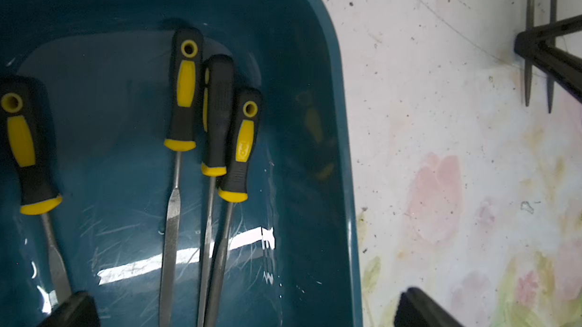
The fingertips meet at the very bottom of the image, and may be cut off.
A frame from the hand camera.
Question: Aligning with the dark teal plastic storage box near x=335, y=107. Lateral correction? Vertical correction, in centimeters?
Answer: 4 right, then 3 up

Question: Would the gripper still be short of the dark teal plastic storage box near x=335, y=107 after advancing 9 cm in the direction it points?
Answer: No

